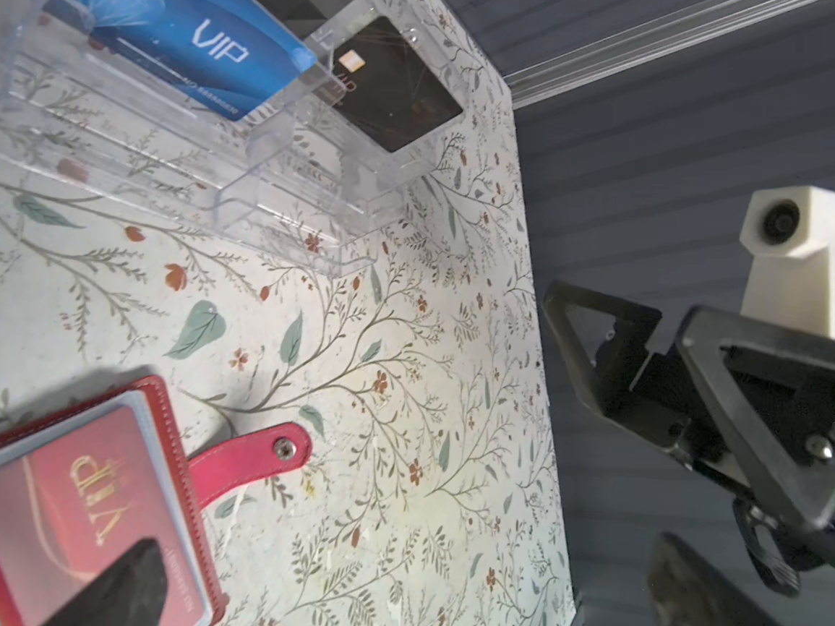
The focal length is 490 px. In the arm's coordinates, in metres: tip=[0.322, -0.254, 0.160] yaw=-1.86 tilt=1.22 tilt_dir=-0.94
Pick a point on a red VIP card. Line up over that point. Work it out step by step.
Red VIP card: pixel (49, 517)
Going straight down, the gripper lands at: (64, 532)
Offset right in the image ~ -0.006 m
Offset up in the image ~ 0.005 m
Image right, in the arm's axes = (cos(yaw), sin(yaw)) = (cos(-1.86), sin(-1.86)) = (-0.285, -0.958)
Image up, in the arm's axes = (-sin(yaw), cos(yaw)) = (0.958, -0.285)
Move = offset right * image right + offset up * image up = -0.006 * (-0.285, -0.958) + 0.005 * (0.958, -0.285) = (0.006, 0.004) m
Goal = tip + move = (0.322, -0.254) + (0.006, 0.004) = (0.328, -0.250) m
Length of the move = sqrt(0.006**2 + 0.004**2) = 0.007 m
Lined up already (within 0.02 m)? 0.007 < 0.02, so yes
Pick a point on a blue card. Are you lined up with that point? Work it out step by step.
Blue card: pixel (174, 15)
Going straight down, the gripper lands at: (64, 532)
Offset right in the image ~ -0.022 m (measured in the arm's xy plane; from this camera angle, the point appears right of the landing spot)
Offset up in the image ~ 0.161 m
Image right, in the arm's axes = (cos(yaw), sin(yaw)) = (cos(-1.86), sin(-1.86)) = (-0.285, -0.958)
Image up, in the arm's axes = (-sin(yaw), cos(yaw)) = (0.958, -0.285)
Move = offset right * image right + offset up * image up = -0.022 * (-0.285, -0.958) + 0.161 * (0.958, -0.285) = (0.161, -0.025) m
Goal = tip + move = (0.322, -0.254) + (0.161, -0.025) = (0.483, -0.279) m
Length of the move = sqrt(0.161**2 + (-0.025)**2) = 0.163 m
Lined up (within 0.02 m)? 0.163 >= 0.02, so no
